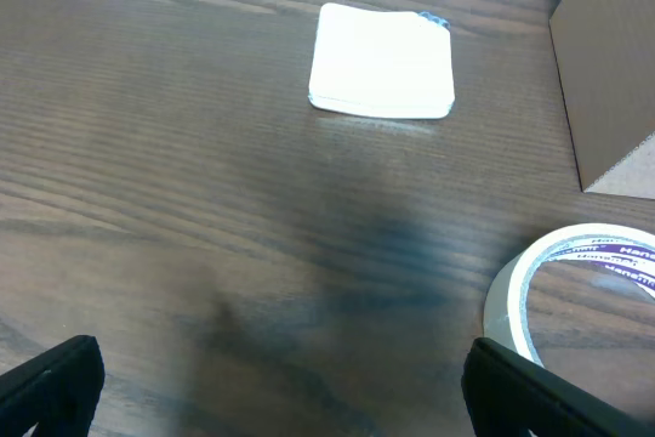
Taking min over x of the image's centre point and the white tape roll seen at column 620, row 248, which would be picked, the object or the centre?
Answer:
the centre
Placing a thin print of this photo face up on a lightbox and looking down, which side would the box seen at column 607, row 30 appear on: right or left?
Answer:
right
